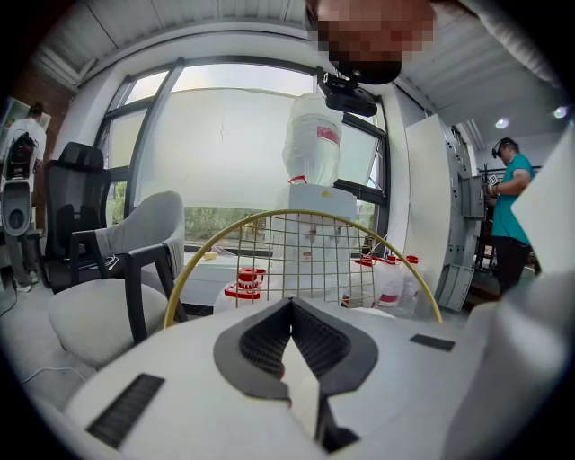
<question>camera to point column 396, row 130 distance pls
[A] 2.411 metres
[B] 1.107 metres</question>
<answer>[B]</answer>
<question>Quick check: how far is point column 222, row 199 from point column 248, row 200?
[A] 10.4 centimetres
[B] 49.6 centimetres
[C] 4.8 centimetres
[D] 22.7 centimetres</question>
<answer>[D]</answer>
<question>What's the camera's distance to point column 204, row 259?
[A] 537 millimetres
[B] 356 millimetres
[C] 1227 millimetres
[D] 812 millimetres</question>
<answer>[D]</answer>
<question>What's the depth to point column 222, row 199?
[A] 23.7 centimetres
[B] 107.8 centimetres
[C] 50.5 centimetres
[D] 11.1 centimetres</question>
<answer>[B]</answer>
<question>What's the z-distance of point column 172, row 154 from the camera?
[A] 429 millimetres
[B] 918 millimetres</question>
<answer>[B]</answer>
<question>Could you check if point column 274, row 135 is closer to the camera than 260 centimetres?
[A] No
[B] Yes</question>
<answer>[B]</answer>
